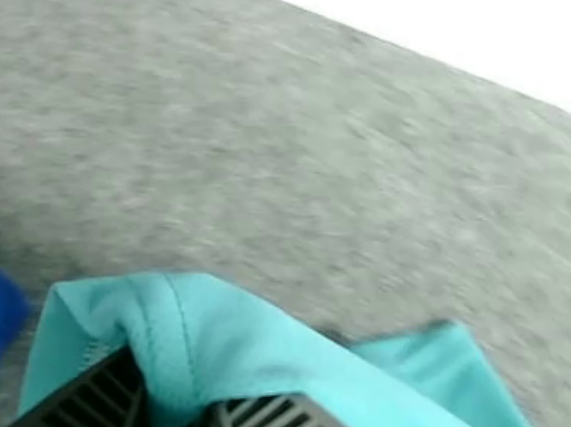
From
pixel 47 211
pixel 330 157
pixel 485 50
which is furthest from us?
pixel 485 50

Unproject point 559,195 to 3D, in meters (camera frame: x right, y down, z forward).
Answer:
(0.148, -0.009, 0.393)

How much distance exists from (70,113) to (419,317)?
197 mm

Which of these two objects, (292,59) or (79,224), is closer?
(79,224)

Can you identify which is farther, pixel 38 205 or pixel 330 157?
pixel 330 157

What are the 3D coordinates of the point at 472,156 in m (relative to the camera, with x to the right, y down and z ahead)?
(0.101, -0.031, 0.391)

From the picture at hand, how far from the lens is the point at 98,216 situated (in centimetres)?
31.1

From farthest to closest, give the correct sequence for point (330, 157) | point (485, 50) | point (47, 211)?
point (485, 50), point (330, 157), point (47, 211)

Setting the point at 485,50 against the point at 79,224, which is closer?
the point at 79,224

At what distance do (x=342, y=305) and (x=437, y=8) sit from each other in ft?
0.600

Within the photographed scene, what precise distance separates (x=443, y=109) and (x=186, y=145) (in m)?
0.153

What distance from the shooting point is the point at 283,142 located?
0.361 metres

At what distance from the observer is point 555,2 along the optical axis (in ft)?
1.256

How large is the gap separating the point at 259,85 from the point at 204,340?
0.277 meters

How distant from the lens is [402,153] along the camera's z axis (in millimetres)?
379

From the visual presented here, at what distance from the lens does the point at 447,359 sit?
31.7cm

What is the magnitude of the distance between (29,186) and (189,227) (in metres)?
0.077

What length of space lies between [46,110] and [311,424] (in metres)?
0.275

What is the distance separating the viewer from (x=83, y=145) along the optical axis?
0.327m

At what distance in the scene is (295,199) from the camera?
34.5 cm

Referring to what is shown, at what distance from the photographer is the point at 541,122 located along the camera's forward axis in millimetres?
418

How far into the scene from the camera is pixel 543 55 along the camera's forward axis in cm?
40.7

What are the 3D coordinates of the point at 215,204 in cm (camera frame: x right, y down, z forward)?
(-3.4, -0.4, 33.1)
